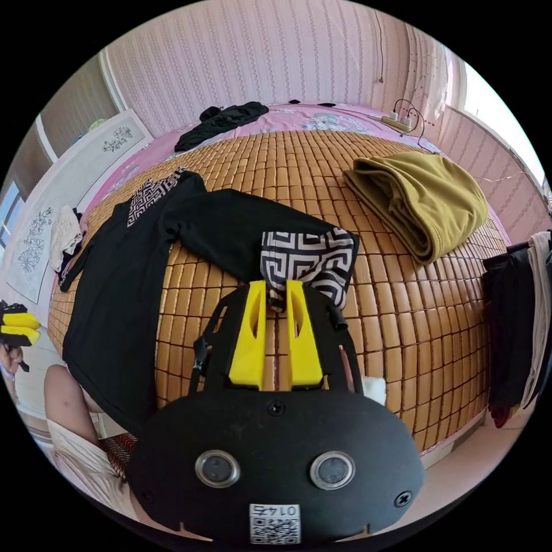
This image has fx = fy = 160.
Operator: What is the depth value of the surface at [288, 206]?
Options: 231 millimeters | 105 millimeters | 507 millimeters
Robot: 231 millimeters
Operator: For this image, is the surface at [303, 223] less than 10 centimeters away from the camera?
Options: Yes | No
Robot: No
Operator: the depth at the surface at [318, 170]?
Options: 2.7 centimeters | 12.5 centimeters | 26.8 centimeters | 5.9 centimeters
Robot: 26.8 centimeters
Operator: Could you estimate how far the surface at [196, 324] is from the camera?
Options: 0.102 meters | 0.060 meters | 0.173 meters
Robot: 0.173 meters
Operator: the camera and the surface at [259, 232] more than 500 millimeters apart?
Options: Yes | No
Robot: No
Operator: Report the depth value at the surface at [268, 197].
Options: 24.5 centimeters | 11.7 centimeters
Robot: 24.5 centimeters
